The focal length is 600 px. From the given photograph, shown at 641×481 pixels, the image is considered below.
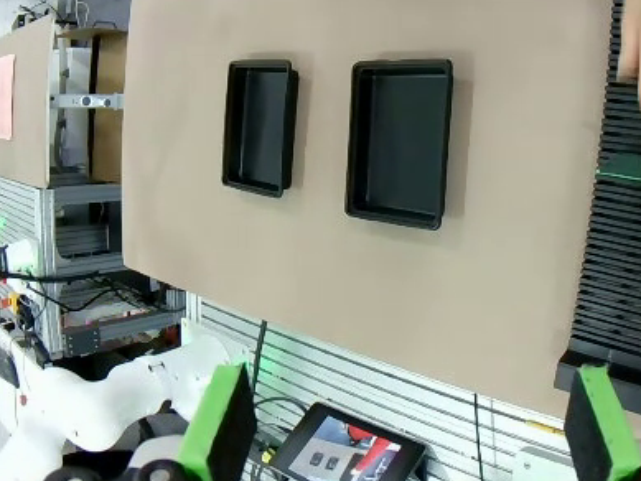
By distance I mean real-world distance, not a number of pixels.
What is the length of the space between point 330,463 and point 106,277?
6.295ft

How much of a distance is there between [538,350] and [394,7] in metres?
0.44

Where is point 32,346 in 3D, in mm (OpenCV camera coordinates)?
(-1124, 412, 2080)

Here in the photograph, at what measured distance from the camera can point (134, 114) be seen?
1125mm

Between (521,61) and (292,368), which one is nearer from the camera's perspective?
(521,61)

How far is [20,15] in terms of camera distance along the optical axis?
313.3cm

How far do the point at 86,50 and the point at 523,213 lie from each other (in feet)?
7.64

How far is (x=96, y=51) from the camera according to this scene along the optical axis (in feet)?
7.53

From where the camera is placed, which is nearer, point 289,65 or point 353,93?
point 353,93

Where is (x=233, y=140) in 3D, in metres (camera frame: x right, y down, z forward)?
(-0.136, -0.151, 0.891)

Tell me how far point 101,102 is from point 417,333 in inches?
64.51

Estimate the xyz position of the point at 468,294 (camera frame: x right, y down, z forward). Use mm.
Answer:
(169, 62, 659)

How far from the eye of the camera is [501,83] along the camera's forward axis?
59.9cm

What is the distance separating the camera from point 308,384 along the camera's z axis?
1.07 metres

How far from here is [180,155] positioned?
1.02 m

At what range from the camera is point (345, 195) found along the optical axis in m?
0.73

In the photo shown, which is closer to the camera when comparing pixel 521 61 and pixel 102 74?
pixel 521 61

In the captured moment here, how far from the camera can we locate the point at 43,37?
1.84 metres

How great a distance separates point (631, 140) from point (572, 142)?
7.3 cm

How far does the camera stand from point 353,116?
711mm

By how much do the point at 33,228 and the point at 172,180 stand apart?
4.077ft

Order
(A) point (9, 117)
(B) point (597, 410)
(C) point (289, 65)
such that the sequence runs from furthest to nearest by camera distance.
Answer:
(A) point (9, 117)
(C) point (289, 65)
(B) point (597, 410)

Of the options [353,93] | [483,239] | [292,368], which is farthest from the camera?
[292,368]
